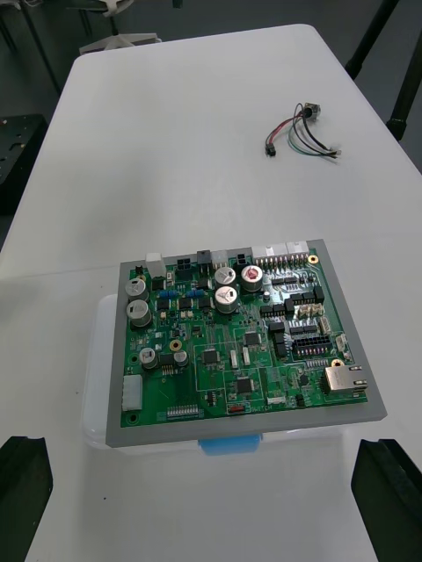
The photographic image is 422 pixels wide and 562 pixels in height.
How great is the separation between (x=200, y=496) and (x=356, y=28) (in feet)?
11.909

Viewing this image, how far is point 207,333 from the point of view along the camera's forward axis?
0.275 metres

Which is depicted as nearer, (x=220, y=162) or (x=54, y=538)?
(x=54, y=538)

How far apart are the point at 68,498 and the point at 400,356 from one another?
1.282ft

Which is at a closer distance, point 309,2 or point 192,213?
point 192,213

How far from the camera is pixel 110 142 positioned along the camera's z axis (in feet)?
2.410

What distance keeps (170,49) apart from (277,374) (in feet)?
3.568

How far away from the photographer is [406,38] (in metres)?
2.682

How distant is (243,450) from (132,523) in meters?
0.136

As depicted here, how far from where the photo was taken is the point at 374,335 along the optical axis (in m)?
0.416

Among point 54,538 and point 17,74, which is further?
point 17,74

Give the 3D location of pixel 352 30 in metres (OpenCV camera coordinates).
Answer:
(1.209, -2.090, 2.831)

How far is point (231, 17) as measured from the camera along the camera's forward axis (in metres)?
3.265

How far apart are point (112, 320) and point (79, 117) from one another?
0.688 m

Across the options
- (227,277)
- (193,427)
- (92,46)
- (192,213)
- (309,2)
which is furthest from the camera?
(309,2)

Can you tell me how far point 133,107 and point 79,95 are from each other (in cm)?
18.7

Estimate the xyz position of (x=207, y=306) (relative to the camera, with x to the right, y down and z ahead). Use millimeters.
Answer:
(1, 20, 288)

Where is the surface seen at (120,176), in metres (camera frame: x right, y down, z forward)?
(-0.162, -0.200, 0.656)

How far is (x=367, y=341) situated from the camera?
41.3cm

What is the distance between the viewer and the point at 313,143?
0.663m

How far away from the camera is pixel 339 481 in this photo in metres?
0.331

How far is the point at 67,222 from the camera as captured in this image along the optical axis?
0.592 metres

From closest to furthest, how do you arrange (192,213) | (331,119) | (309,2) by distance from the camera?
1. (192,213)
2. (331,119)
3. (309,2)
